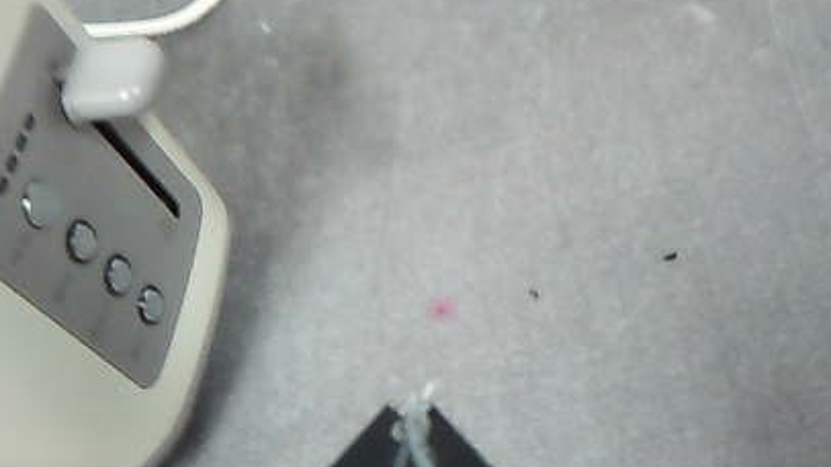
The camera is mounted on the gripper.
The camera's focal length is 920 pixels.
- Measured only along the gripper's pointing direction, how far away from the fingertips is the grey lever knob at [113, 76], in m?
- 0.164 meters
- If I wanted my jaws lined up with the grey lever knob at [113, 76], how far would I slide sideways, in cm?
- left 9.4 centimeters
